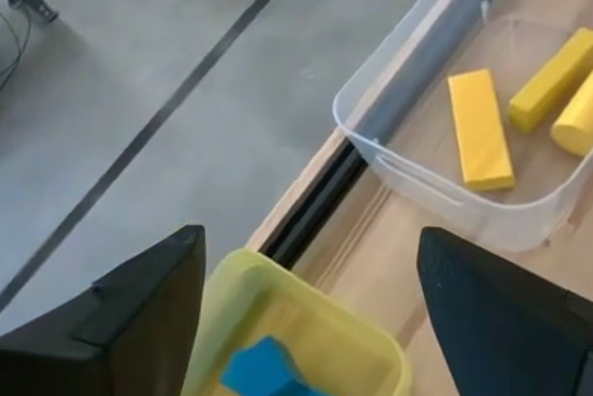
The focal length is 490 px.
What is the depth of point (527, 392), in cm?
7.1
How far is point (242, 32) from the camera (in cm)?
192.2
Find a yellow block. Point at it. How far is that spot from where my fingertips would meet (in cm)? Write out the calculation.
Where the fingertips would meet: at (321, 251), depth ≈ 11.0 cm
Yellow block: at (479, 132), depth ≈ 32.5 cm
Forward = object depth - fingertip depth = 32.5 - 11.0 = 21.5 cm
Right of the fingertips ≈ 12.5 cm
Down from the fingertips ≈ -4.2 cm
Total distance = √(forward² + right² + down²) = √(21.5² + 12.5² + (-4.2)²) = 25.2 cm
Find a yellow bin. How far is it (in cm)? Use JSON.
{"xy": [261, 304], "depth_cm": 33.6}
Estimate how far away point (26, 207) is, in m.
1.871
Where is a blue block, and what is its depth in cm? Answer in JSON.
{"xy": [261, 375], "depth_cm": 27.2}
